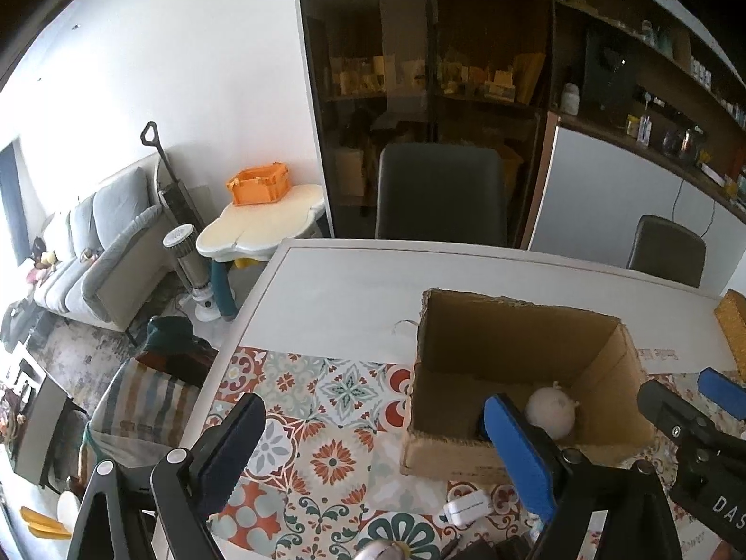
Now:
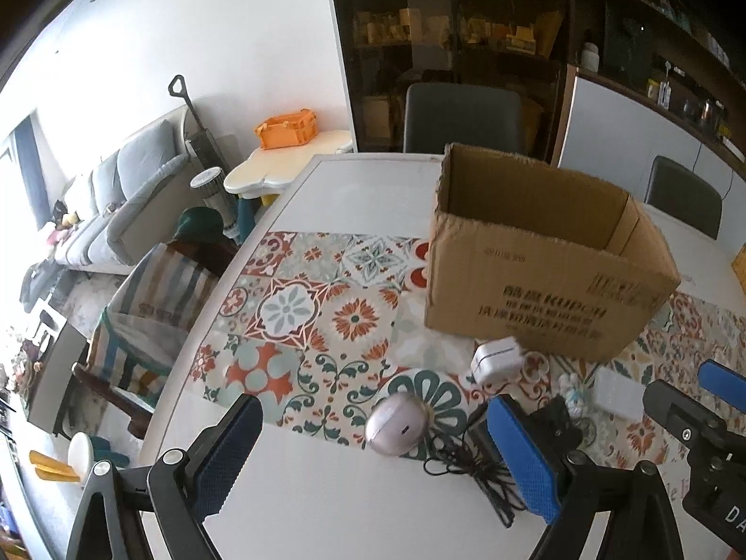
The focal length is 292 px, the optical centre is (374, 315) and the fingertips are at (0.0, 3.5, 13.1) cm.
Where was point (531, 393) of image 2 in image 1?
[500, 523]
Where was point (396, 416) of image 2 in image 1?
out of view
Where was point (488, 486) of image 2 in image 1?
out of view
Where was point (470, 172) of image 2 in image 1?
[449, 319]
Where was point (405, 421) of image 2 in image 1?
out of view
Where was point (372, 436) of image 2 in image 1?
out of view
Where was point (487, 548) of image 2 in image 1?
out of view
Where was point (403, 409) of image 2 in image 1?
[382, 557]
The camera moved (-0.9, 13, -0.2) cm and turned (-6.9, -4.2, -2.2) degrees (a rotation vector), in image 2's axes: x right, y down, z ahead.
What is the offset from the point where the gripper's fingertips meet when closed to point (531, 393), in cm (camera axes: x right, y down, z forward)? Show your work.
Match in image 1: (500, 523)
Lens distortion: too large to triangulate
Depth ≈ 26.2 cm
Right of the camera ≈ 16.1 cm
Down from the camera ≈ 8.0 cm
From the fingertips = (right, down, depth) − fingertips = (16.1, 8.0, 26.2) − (0.0, 3.5, 13.1) = (16.1, 4.5, 13.1) cm
If I closed now, would that point be between the fingertips? no
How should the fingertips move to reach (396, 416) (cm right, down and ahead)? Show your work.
Match in image 1: out of view, so can't triangulate
Depth ≈ 24.0 cm
Right of the camera ≈ 1.8 cm
Down from the camera ≈ 8.6 cm
From the fingertips = (right, down, depth) − fingertips = (1.8, 8.6, 24.0) − (0.0, 3.5, 13.1) = (1.8, 5.1, 10.9) cm
If I closed now, would that point be between the fingertips? no
